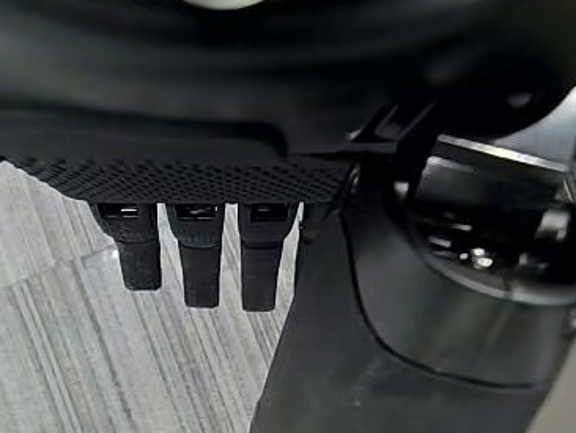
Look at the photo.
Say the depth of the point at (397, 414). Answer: 7.7 cm
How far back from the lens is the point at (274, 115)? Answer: 6.3 cm
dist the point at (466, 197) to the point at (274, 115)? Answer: 3.0 cm
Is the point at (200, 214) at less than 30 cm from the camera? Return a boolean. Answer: true
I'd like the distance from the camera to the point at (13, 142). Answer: 6.5 cm
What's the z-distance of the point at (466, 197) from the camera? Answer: 7.1 cm
